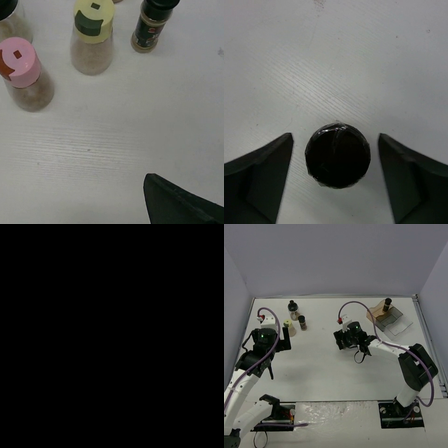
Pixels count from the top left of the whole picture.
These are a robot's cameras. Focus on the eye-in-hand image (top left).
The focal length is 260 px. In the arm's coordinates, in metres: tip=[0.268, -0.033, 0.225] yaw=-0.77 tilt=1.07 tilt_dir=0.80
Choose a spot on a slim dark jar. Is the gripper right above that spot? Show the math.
Slim dark jar: at (155, 17)
Where the gripper would land: (74, 188)
Error right in the picture ≈ 0.096 m
Error up in the picture ≈ 0.198 m
Picture right, in the arm's axes = (cos(yaw), sin(yaw)) = (cos(-0.77), sin(-0.77)) = (0.718, -0.696)
Picture up, in the arm's axes = (-sin(yaw), cos(yaw)) = (0.696, 0.718)
Move = error right × picture right + error up × picture up = 0.096 × (0.718, -0.696) + 0.198 × (0.696, 0.718) = (0.207, 0.075) m
New position = tip + move = (0.268, -0.033) + (0.207, 0.075) = (0.475, 0.042) m
Length of the move = √(0.207² + 0.075²) = 0.220 m
Lined up (within 0.02 m)? 0.220 ≥ 0.02, so no
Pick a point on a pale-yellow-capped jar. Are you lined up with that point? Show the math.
Pale-yellow-capped jar: at (93, 26)
Where the gripper would land: (74, 188)
Error right in the picture ≈ 0.020 m
Error up in the picture ≈ 0.172 m
Picture right, in the arm's axes = (cos(yaw), sin(yaw)) = (cos(-0.77), sin(-0.77)) = (0.718, -0.696)
Picture up, in the arm's axes = (-sin(yaw), cos(yaw)) = (0.696, 0.718)
Move = error right × picture right + error up × picture up = 0.020 × (0.718, -0.696) + 0.172 × (0.696, 0.718) = (0.134, 0.110) m
New position = tip + move = (0.268, -0.033) + (0.134, 0.110) = (0.402, 0.077) m
Length of the move = √(0.134² + 0.110²) = 0.173 m
Lined up (within 0.02 m)? 0.173 ≥ 0.02, so no
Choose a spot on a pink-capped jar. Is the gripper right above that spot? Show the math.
Pink-capped jar: at (18, 63)
Where the gripper would land: (74, 188)
Error right in the picture ≈ -0.060 m
Error up in the picture ≈ 0.129 m
Picture right, in the arm's axes = (cos(yaw), sin(yaw)) = (cos(-0.77), sin(-0.77)) = (0.718, -0.696)
Picture up, in the arm's axes = (-sin(yaw), cos(yaw)) = (0.696, 0.718)
Move = error right × picture right + error up × picture up = -0.060 × (0.718, -0.696) + 0.129 × (0.696, 0.718) = (0.047, 0.134) m
New position = tip + move = (0.268, -0.033) + (0.047, 0.134) = (0.315, 0.101) m
Length of the move = √(0.047² + 0.134²) = 0.142 m
Lined up (within 0.02 m)? 0.142 ≥ 0.02, so no
